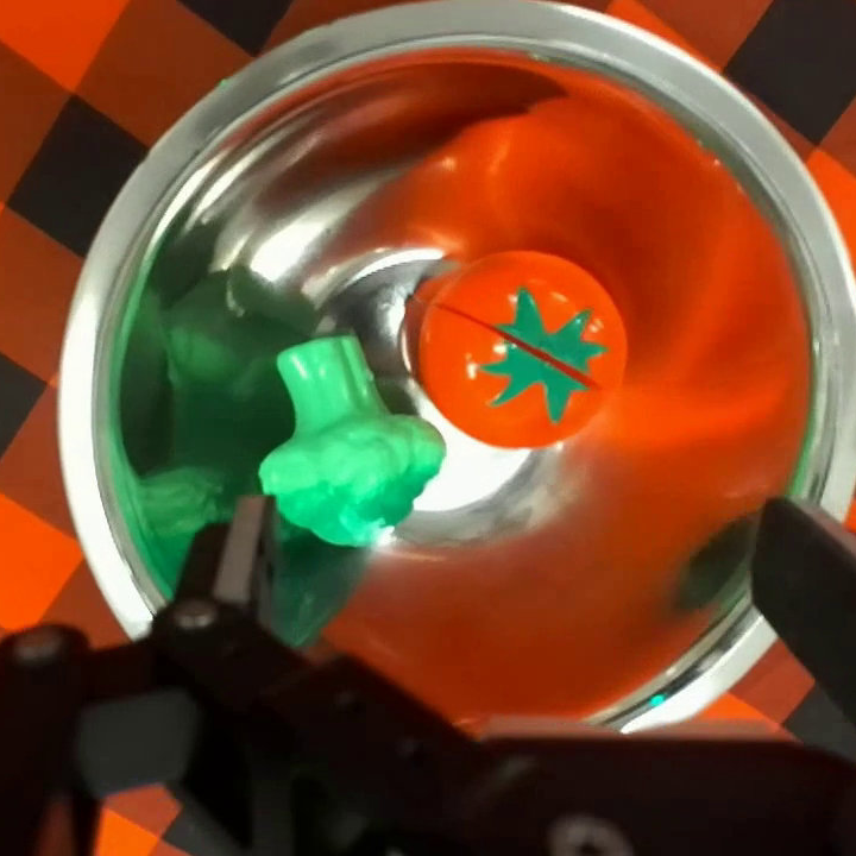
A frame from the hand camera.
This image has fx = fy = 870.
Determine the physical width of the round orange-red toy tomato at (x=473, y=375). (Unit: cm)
About 5.7 cm.
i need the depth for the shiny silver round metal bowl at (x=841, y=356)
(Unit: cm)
The depth is 20.1 cm.
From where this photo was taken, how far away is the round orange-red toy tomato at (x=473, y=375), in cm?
I'd say 23.7 cm.
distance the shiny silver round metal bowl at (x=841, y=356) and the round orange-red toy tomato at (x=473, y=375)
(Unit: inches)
approx 3.4 in
